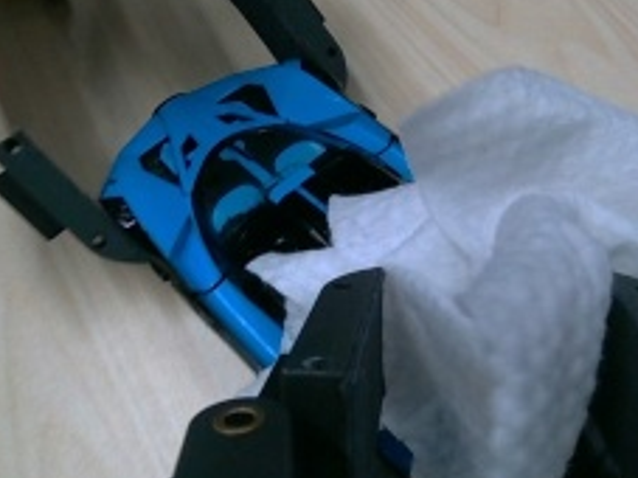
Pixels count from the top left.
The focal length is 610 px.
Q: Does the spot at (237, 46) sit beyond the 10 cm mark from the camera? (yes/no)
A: Yes
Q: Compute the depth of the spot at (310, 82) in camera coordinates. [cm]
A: About 17.1 cm
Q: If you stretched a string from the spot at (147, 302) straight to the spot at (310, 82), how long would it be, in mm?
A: About 73 mm
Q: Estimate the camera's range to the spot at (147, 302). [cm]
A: About 17.0 cm
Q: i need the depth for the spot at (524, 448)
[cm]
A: About 7.2 cm
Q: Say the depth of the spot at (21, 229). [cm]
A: About 19.0 cm
